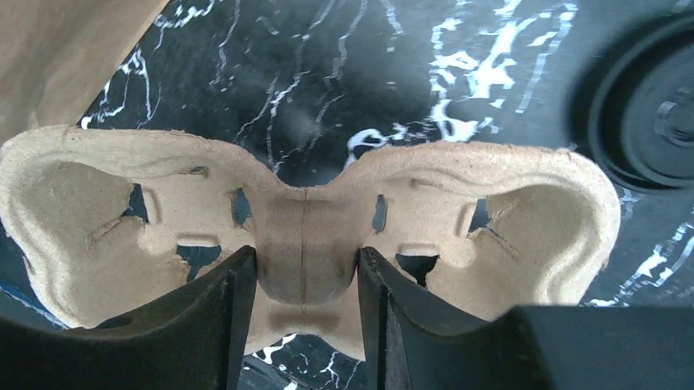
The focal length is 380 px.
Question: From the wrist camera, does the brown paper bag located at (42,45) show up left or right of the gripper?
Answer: From what I can see, left.

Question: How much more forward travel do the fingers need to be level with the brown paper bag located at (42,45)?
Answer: Approximately 8.9 centimeters.

